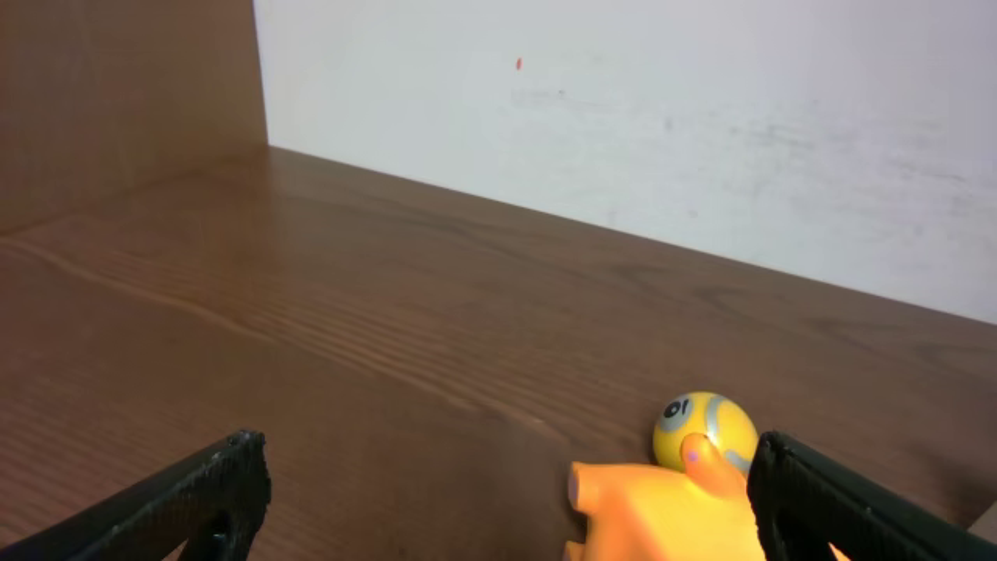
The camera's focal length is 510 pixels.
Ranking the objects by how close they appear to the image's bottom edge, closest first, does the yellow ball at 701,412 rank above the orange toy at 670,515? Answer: no
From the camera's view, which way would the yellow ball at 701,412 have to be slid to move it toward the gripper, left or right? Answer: left
